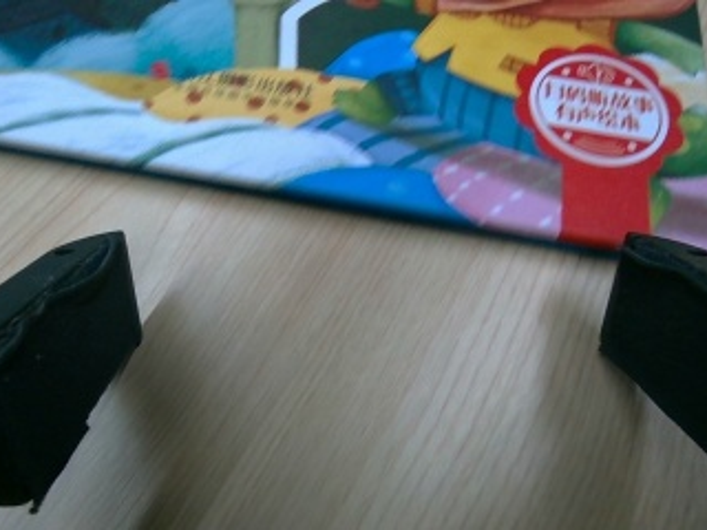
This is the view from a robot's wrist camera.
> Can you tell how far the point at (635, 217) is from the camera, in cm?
About 10.7 cm
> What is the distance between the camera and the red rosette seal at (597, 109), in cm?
About 11.8 cm
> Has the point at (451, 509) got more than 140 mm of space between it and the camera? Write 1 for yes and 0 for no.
0
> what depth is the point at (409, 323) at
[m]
About 0.098 m
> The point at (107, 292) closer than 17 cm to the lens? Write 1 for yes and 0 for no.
1
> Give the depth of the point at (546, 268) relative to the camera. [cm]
About 10.4 cm
